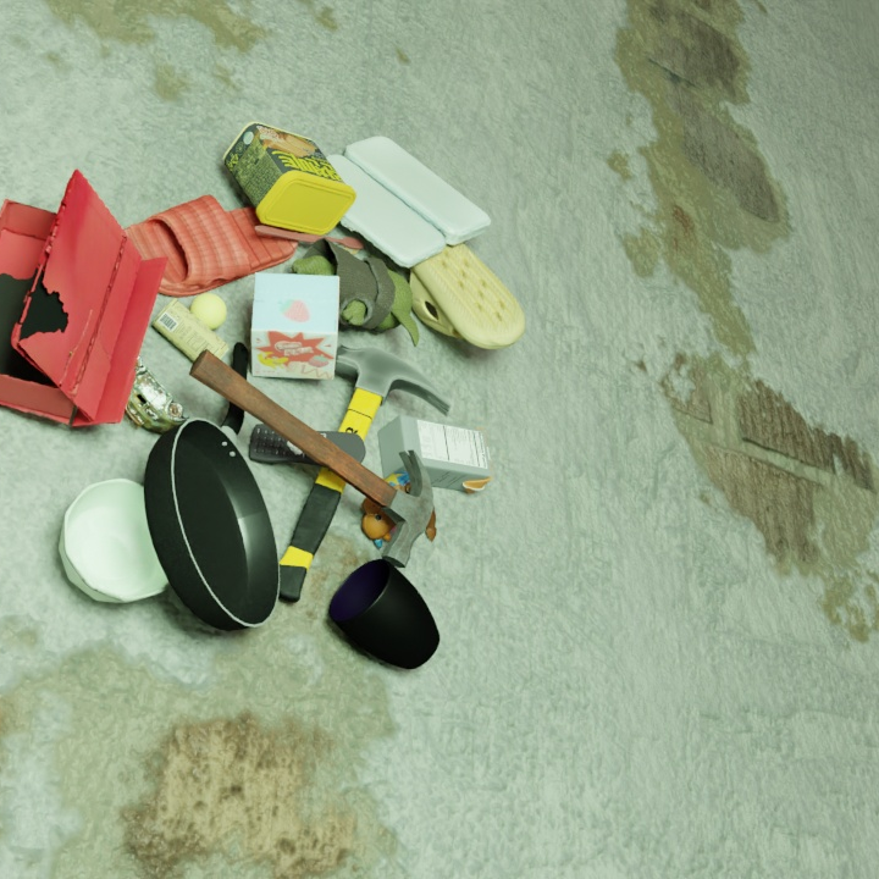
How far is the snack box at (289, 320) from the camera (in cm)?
122.0
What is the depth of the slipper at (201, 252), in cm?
126.5
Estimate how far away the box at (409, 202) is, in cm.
142.3
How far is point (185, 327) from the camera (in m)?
1.180
